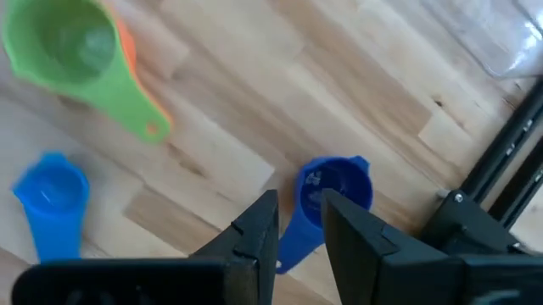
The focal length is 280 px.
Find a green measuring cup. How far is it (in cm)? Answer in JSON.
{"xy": [69, 43], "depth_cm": 24.5}
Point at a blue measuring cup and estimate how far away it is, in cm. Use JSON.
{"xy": [336, 173], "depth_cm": 27.5}
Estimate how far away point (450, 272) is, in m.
0.039
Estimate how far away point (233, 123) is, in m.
0.291
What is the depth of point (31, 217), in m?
0.246
